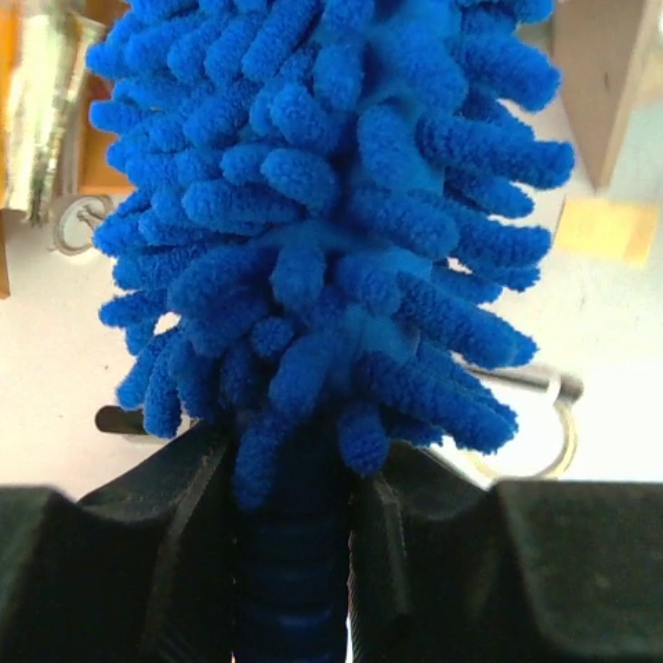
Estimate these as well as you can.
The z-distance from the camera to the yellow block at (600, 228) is 48cm.
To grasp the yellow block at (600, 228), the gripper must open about 5cm.
